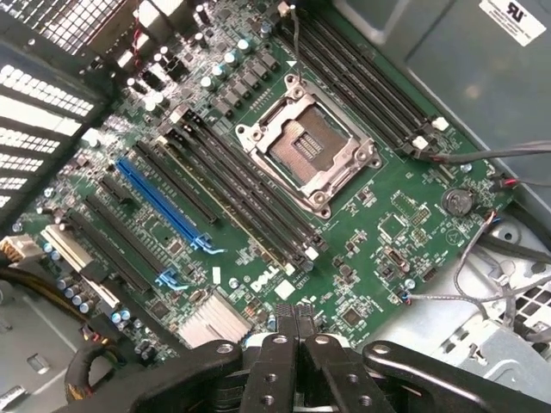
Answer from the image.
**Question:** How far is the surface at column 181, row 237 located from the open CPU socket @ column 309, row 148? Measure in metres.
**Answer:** 0.13 m

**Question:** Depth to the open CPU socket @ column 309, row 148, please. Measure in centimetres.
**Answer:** 27 cm

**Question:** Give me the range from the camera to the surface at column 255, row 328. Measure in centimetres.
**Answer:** 28 cm

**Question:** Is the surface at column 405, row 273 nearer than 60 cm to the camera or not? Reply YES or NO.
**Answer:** YES

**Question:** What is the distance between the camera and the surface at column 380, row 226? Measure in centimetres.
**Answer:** 27 cm

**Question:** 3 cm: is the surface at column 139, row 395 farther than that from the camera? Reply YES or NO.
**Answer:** YES

